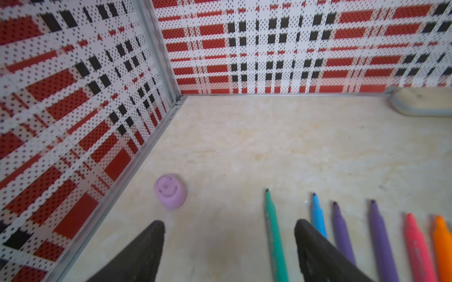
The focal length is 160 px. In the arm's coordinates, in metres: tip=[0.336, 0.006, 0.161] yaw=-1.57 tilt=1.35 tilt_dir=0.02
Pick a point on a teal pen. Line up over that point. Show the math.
Teal pen: at (273, 232)
Spot straight below the gripper: below the image
Gap right in the image ≈ 0.049 m
Gap up in the image ≈ 0.049 m
Image right, in the arm's axes = (cos(yaw), sin(yaw)) = (cos(-1.57), sin(-1.57)) = (0.001, -1.000)
Image up, in the arm's axes = (-sin(yaw), cos(yaw)) = (1.000, 0.001)
Move = gap right · image right + gap up · image up = 0.049 · (0.001, -1.000) + 0.049 · (1.000, 0.001) = (0.049, -0.049) m
Goal = tip + move = (0.336, 0.006) + (0.049, -0.049) = (0.385, -0.043) m
Distance to move = √(0.049² + (-0.049)²) = 0.069 m
Lined up already (within 0.02 m)? 0.069 ≥ 0.02, so no
